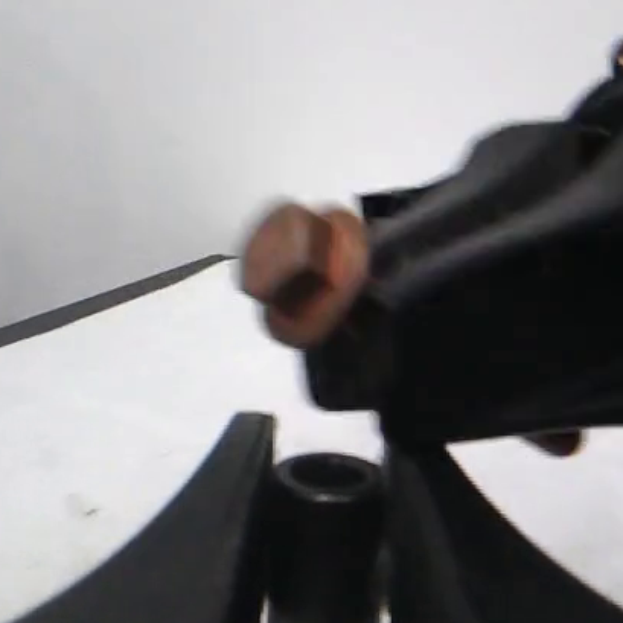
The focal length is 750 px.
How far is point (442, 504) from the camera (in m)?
0.09
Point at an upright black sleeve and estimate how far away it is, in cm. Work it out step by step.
Position in the image: (323, 536)
Opposite edges: (268, 559), (383, 559)
Size in pixels = 383 - 268 = 115 px
True size ≈ 1.6 cm
Distance = focal length × true size / size in pixels = 750 × 1.6 / 115 = 10.4 cm
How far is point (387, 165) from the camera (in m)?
0.76
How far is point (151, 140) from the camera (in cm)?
82.7
